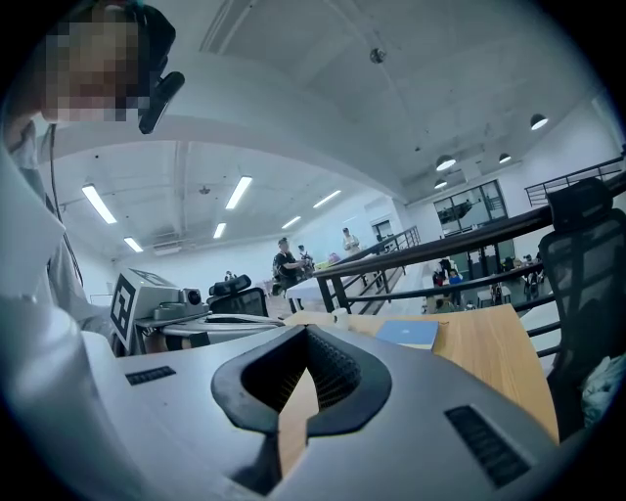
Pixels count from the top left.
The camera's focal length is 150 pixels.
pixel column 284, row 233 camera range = 593 centimeters
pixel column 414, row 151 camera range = 327 centimeters
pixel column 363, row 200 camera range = 505 centimeters
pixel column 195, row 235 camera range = 452 centimeters
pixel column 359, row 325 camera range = 64 centimeters
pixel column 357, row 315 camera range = 74 centimeters
